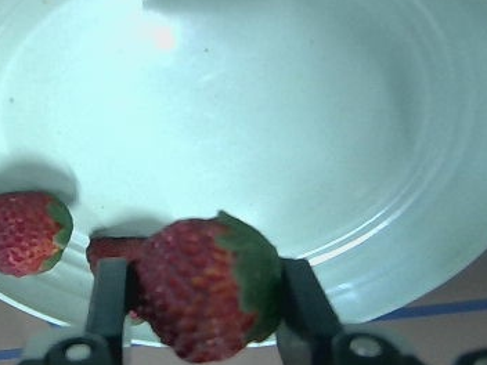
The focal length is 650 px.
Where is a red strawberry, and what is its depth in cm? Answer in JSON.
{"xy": [20, 227], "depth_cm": 21.7}
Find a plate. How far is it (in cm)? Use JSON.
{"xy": [288, 61], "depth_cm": 19.1}
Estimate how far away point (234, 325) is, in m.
0.129
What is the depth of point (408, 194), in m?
0.223
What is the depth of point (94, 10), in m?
0.179
